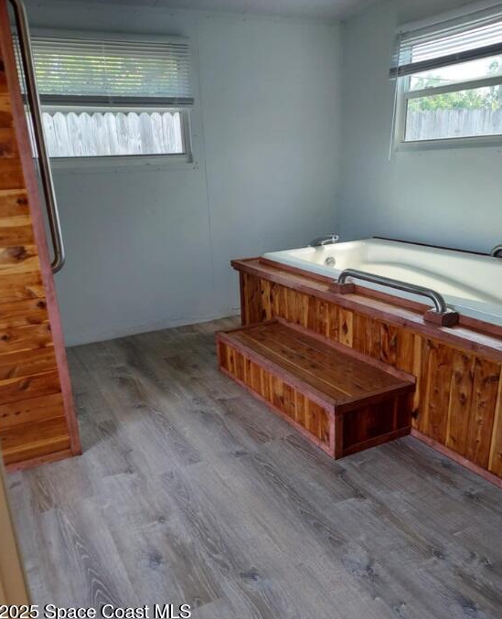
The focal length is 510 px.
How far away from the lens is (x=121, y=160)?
10.5 ft

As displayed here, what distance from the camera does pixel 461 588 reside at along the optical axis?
1375mm

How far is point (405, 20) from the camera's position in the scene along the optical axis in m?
3.09

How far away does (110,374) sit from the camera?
284 centimetres

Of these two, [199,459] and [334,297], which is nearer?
[199,459]

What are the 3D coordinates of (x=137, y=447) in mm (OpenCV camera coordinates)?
(-474, 578, 2109)

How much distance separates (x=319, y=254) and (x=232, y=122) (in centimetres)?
111

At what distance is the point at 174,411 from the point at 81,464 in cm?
51

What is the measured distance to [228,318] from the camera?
373 cm

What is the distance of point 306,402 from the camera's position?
208 centimetres

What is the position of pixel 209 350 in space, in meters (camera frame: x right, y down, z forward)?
(-0.26, 0.26, 3.14)

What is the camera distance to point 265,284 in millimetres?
2955

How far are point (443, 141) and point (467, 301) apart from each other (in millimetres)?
1449

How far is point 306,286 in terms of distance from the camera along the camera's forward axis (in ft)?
8.35

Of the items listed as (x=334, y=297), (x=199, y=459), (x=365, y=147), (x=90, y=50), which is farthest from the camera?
(x=365, y=147)

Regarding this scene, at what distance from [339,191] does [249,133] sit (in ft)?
2.90

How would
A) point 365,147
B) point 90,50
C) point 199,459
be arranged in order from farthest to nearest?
point 365,147, point 90,50, point 199,459

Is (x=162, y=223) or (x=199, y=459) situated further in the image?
(x=162, y=223)

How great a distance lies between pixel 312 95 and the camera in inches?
144

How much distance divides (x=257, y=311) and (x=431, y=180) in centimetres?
134

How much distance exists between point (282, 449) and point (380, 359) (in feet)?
1.92

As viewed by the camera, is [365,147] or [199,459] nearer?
[199,459]

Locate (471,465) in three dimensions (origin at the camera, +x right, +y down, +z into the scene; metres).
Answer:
(0.82, 0.58, 1.88)
